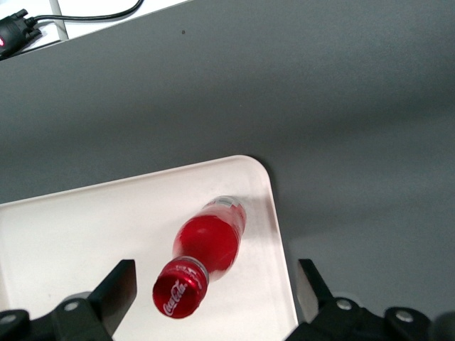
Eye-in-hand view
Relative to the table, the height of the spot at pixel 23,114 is 0 cm.
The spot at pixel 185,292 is 18 cm above the table.
